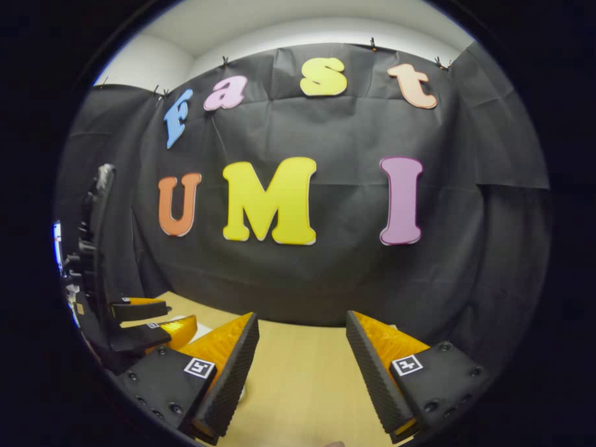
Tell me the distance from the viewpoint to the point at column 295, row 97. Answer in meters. 0.72
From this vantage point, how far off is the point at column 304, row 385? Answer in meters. 0.42
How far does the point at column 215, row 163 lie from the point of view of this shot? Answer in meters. 0.83
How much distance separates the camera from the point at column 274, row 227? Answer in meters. 0.76
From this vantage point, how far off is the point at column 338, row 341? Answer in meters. 0.64
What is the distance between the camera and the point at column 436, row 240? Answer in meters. 0.65
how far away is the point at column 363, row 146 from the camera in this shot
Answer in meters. 0.68
